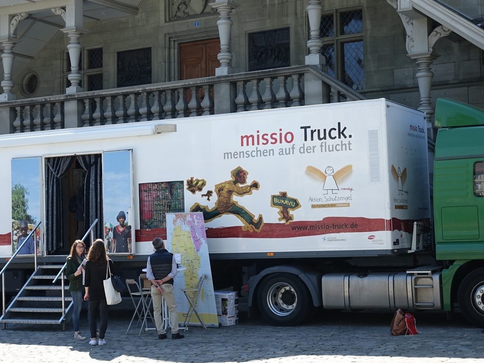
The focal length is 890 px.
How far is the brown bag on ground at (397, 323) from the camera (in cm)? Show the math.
Edges: (397, 309), (400, 335)
Physical span ≈ 36.2 cm
Apparent span = √((400 - 397)² + (335 - 309)²) = 26 px
Depth = focal length · physical span / apparent span = 890 · 36.2 / 26 = 1239.2 cm
